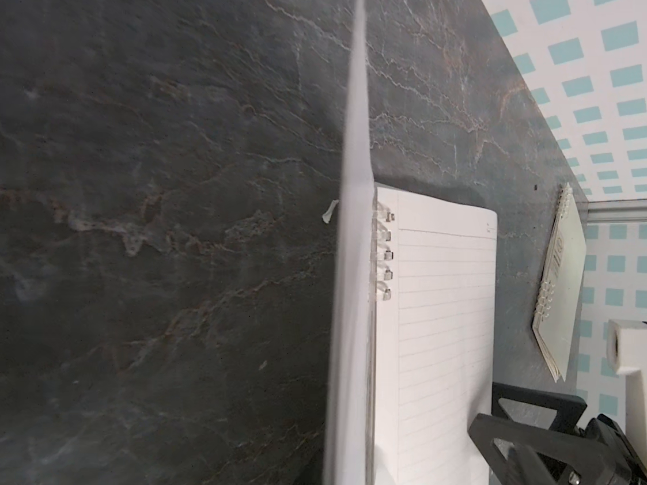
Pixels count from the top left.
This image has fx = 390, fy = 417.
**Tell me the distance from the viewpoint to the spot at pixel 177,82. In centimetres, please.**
about 14.3 centimetres

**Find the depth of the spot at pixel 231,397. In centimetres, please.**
about 15.4 centimetres

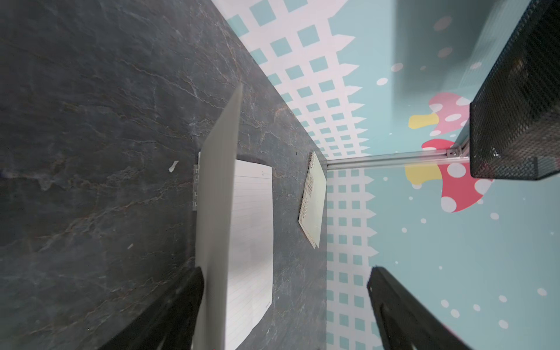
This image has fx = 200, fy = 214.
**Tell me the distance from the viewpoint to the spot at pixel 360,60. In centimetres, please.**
about 35.8 centimetres

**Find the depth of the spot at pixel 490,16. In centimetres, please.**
about 27.7 centimetres

